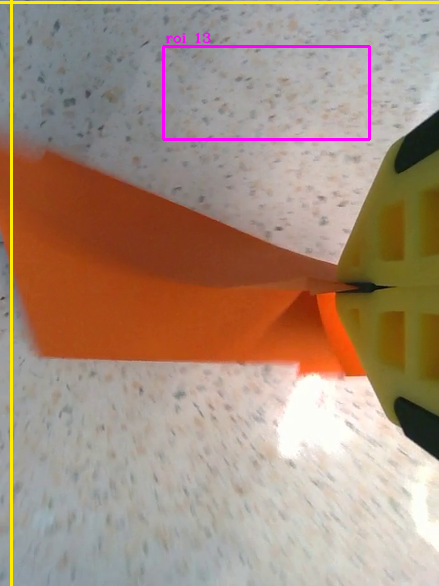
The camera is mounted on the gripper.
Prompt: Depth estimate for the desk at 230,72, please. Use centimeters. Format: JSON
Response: {"estimate_cm": 14.8}

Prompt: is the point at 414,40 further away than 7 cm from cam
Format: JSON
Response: {"estimate": true}

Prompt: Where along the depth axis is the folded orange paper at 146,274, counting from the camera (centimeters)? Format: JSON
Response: {"estimate_cm": 14.7}

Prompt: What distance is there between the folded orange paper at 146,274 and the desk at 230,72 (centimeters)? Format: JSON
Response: {"estimate_cm": 9.0}

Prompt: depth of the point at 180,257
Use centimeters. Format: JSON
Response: {"estimate_cm": 14.9}

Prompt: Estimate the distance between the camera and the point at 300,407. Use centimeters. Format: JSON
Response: {"estimate_cm": 16.1}

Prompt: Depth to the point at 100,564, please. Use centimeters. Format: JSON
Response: {"estimate_cm": 14.8}

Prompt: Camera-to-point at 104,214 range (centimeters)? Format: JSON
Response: {"estimate_cm": 14.2}

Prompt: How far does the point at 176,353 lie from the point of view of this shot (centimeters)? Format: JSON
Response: {"estimate_cm": 15.0}

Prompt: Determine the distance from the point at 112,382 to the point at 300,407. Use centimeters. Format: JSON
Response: {"estimate_cm": 8.3}

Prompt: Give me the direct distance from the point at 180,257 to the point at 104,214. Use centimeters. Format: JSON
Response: {"estimate_cm": 3.5}

